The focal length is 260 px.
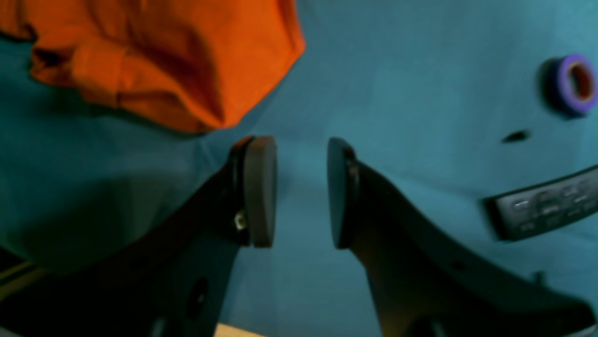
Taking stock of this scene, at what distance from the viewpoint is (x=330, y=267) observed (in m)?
0.214

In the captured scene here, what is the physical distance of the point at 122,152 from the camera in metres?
0.202

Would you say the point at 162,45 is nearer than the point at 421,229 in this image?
No

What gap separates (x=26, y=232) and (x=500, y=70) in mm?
411

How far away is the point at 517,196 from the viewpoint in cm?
21.2

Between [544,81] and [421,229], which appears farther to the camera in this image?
[544,81]

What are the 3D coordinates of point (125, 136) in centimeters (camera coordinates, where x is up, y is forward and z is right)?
(2.5, 20.1, -13.8)

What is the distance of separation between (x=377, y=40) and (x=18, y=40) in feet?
0.931

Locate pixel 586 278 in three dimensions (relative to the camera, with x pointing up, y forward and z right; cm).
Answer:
(-9.9, 22.7, 26.0)

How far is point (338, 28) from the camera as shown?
210 mm

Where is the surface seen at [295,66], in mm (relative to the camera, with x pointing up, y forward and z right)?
(84, 209, -3)

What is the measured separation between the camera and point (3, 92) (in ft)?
0.635

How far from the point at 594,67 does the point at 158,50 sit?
14.40 inches

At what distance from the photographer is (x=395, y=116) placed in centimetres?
21.4

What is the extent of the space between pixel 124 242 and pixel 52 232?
0.183ft

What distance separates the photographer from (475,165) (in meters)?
0.219

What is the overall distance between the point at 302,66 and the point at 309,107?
34 millimetres

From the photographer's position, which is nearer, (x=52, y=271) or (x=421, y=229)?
(x=421, y=229)

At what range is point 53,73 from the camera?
19.4cm

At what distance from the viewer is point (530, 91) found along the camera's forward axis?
8.66 inches

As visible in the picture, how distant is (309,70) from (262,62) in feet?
0.136
